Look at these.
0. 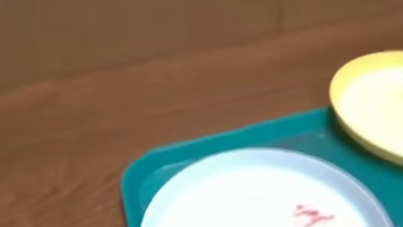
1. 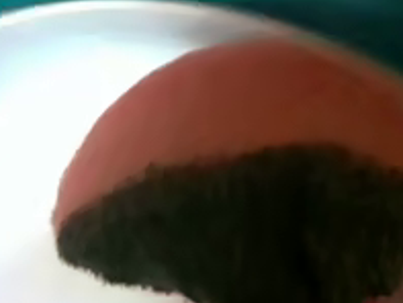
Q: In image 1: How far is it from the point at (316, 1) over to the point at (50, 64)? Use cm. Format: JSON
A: {"result_cm": 5.1}
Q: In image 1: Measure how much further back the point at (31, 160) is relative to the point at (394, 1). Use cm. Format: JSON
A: {"result_cm": 3.1}
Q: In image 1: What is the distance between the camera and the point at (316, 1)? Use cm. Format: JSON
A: {"result_cm": 11.0}
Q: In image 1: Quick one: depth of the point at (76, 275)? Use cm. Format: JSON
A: {"result_cm": 13.7}
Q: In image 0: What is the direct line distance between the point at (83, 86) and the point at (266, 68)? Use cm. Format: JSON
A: {"result_cm": 26.2}
